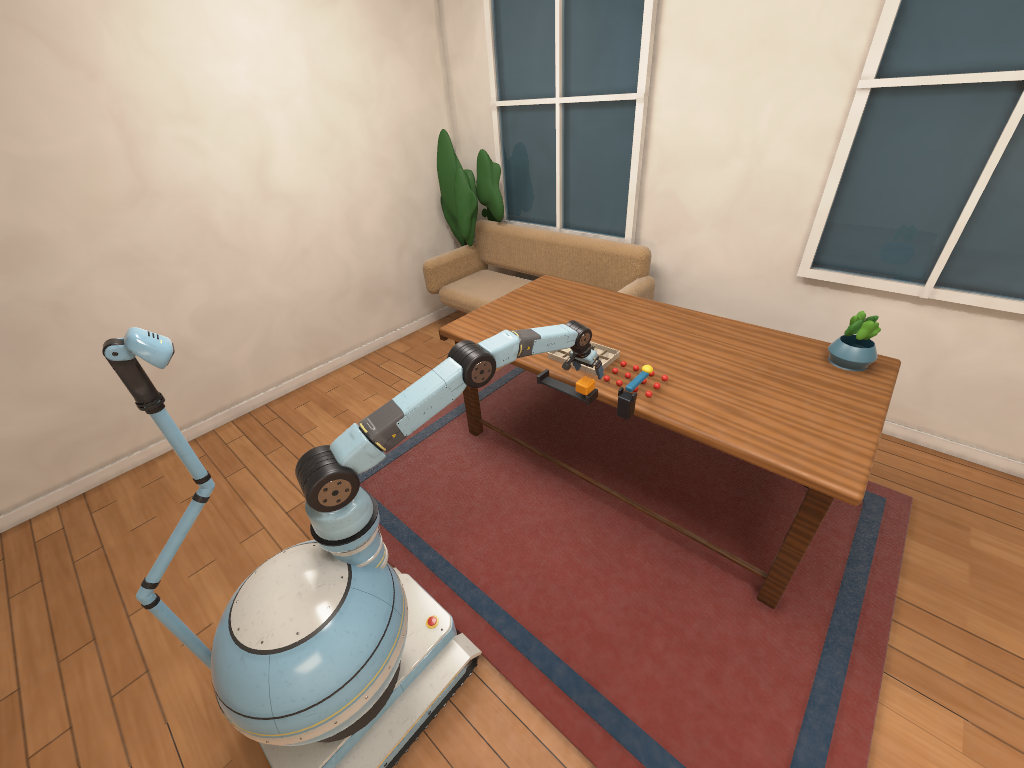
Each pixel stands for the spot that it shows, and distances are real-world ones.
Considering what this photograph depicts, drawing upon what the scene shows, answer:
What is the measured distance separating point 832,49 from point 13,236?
12.888ft

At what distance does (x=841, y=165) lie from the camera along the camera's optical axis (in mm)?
2068

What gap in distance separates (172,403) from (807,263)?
12.857ft

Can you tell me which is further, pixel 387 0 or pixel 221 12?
pixel 387 0

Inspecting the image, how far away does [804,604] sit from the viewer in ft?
5.701

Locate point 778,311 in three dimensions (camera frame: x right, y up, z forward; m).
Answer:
(1.625, 0.442, 2.610)

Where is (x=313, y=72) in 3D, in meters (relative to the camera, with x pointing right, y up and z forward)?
(-1.270, 1.992, 2.736)

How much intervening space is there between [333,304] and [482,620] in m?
2.599

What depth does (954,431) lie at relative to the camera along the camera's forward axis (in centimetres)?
230.6

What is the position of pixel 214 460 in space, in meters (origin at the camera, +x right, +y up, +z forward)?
(-1.891, -0.486, 2.719)

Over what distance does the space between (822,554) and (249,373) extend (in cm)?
356.3

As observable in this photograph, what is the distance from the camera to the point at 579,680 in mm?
1562

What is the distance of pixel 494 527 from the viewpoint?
84.29 inches

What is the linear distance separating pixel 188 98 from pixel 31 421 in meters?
1.943

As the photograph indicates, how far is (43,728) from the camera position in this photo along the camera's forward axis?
1570 millimetres

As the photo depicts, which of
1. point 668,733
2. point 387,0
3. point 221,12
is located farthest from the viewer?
point 387,0

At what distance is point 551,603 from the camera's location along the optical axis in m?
1.808

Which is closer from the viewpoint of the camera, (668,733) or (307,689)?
(307,689)

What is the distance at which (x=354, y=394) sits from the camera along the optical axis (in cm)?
323.0

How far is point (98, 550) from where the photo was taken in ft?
7.239

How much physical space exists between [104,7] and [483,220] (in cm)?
238.0

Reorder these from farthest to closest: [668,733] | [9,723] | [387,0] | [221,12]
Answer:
[387,0]
[221,12]
[9,723]
[668,733]

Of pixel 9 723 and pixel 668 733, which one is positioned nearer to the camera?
pixel 668 733
